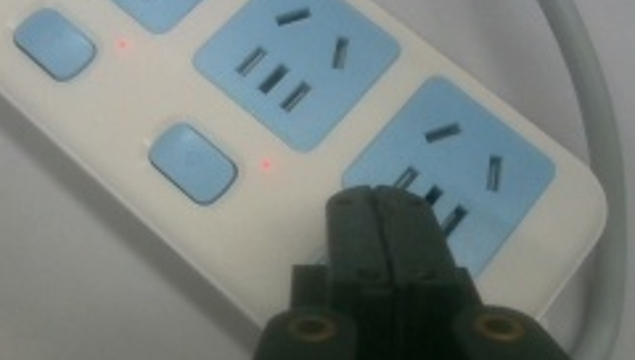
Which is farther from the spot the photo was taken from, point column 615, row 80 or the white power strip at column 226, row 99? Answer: point column 615, row 80
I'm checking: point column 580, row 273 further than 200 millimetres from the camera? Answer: no
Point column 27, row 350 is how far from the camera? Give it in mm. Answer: 136 millimetres
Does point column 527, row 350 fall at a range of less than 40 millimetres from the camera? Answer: no
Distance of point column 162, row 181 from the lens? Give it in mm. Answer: 119 millimetres
